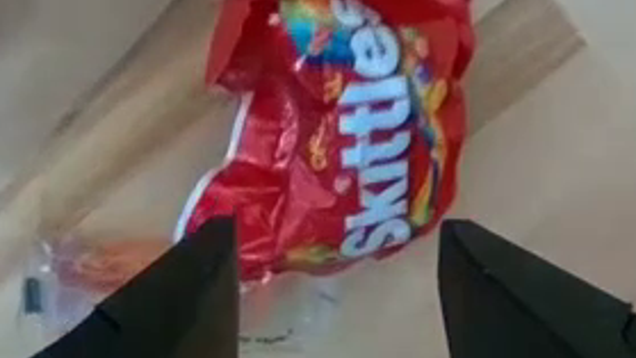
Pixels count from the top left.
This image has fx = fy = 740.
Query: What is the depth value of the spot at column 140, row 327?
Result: It's 7.2cm away.
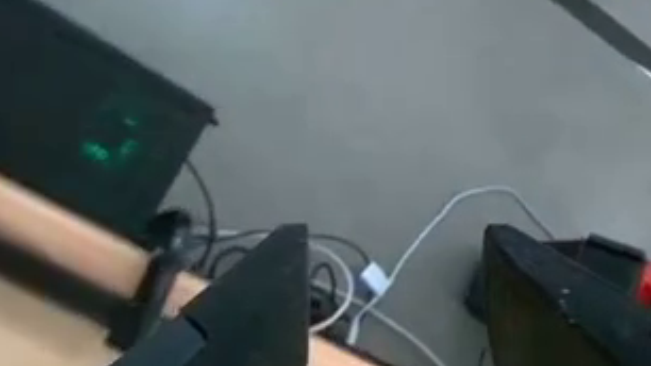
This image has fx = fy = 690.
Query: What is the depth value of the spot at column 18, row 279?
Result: It's 37.4cm away.
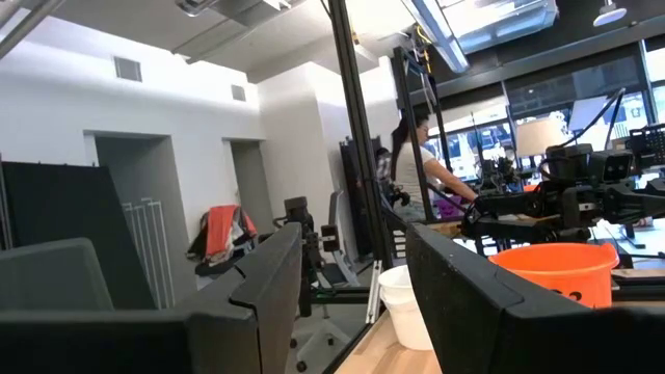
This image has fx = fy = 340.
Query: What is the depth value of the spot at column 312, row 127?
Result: It's 401.9cm away.
